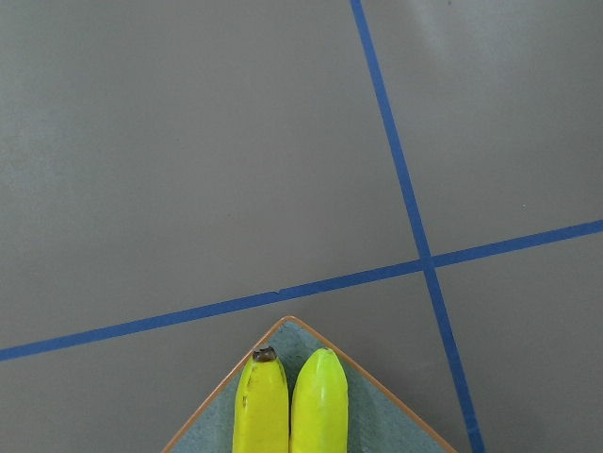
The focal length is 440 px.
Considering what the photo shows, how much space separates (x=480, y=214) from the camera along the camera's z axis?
393 mm

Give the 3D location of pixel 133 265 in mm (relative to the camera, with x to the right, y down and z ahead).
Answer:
(-156, 35, 405)

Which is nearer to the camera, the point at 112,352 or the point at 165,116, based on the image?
the point at 112,352

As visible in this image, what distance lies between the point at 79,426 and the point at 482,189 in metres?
0.41

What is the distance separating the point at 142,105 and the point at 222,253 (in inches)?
6.87

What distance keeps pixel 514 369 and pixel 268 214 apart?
0.820 ft

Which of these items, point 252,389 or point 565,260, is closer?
point 252,389

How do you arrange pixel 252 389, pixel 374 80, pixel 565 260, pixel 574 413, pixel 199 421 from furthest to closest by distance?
1. pixel 374 80
2. pixel 565 260
3. pixel 574 413
4. pixel 199 421
5. pixel 252 389

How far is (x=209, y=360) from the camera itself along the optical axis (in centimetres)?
38.3

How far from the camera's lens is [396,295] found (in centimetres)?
38.3

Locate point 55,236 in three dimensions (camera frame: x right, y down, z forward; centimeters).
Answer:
(-23.5, 0.8, 41.6)

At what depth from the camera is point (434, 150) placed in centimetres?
40.8

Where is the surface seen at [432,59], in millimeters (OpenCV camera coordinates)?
(128, -164, 427)

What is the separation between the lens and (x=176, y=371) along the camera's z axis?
38.2 centimetres

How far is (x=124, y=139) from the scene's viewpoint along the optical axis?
43.2 cm

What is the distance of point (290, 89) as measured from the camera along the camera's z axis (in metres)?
0.43

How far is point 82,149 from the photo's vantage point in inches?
17.05

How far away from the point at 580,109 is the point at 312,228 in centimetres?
27.4

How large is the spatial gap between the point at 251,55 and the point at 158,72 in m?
0.10

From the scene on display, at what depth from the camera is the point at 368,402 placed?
31.7 cm

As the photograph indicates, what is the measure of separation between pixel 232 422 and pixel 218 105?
28.9cm

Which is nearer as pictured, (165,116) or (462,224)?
(462,224)

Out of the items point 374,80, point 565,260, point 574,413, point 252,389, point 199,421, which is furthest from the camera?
point 374,80
